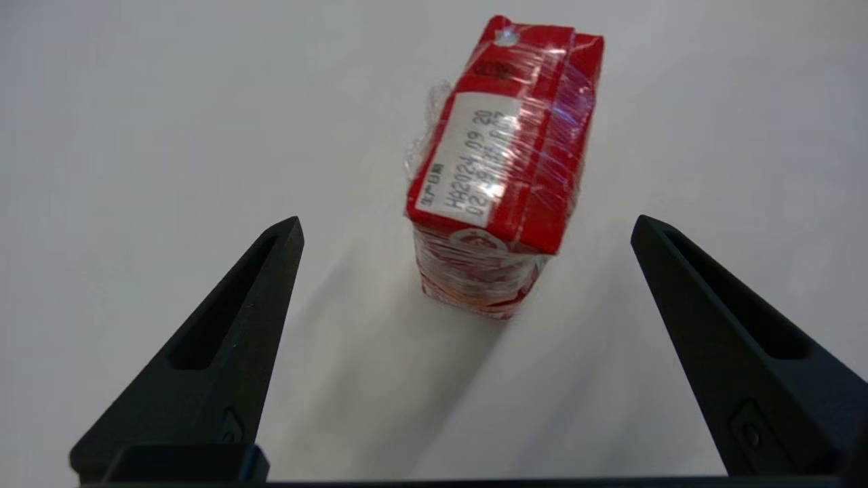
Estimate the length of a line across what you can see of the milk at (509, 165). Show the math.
Actual span: about 3.2 cm
Opposite edges: (424, 138), (578, 188)
Span in the image = sqrt((578 - 424)^2 + (188 - 138)^2) = 162 px
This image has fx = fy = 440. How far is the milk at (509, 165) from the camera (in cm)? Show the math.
Distance = focal length * actual span / span in the image = 440 * 3.2 / 162 = 8.7 cm
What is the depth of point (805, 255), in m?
0.164
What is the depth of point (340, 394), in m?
0.153
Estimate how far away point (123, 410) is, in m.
0.065
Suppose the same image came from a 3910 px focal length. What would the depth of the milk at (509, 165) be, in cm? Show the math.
Distance = focal length * actual span / span in the image = 3910 * 3.2 / 162 = 77.2 cm
